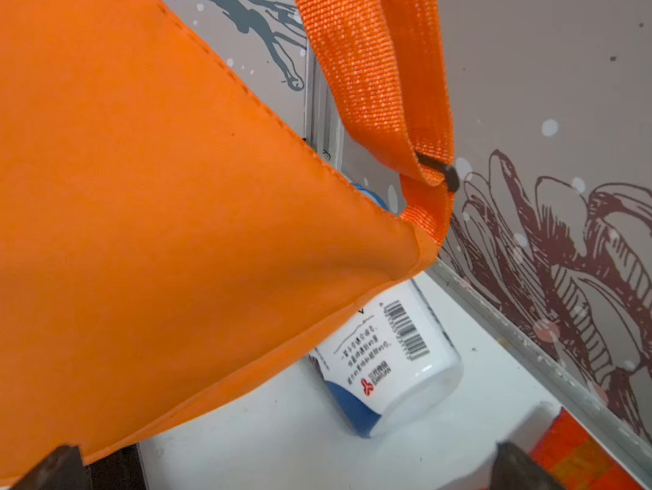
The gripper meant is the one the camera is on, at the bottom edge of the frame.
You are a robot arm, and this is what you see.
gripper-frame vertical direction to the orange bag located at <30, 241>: up
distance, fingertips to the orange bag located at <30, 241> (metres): 0.082
